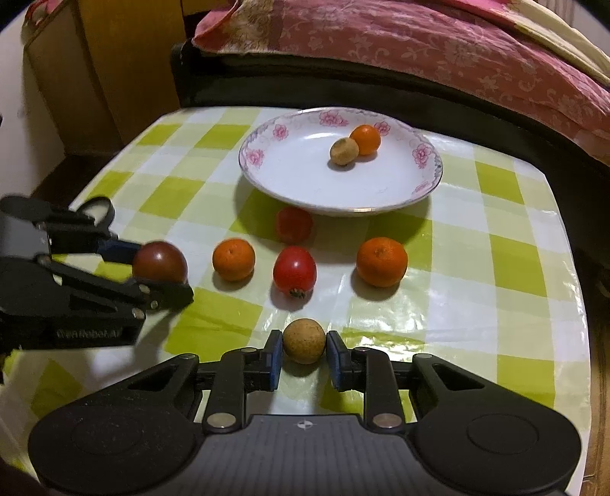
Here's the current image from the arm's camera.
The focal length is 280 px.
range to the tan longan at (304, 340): 0.137 m
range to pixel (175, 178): 0.276 m
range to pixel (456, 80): 0.248 m
